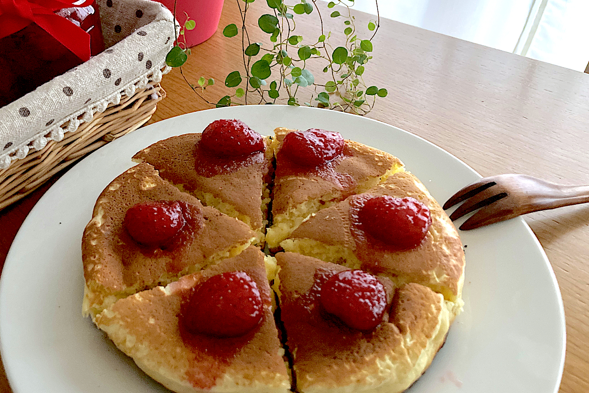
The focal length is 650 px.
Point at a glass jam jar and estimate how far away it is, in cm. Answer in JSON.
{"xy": [32, 41], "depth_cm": 31.3}
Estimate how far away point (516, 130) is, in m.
0.373
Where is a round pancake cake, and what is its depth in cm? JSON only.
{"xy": [282, 295], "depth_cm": 25.7}
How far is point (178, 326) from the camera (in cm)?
24.6
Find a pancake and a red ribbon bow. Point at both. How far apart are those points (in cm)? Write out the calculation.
Pancake: at (205, 355), depth ≈ 23.7 cm
Red ribbon bow: at (17, 16), depth ≈ 30.1 cm
Offset in the image plane ≈ 16.7 cm
Depth offset = 30.1 - 23.7 = 6.4 cm
Total distance = √(offset in the image plane² + depth offset²) = √(16.7² + 6.4²) = 17.9 cm
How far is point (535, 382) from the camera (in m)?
0.234
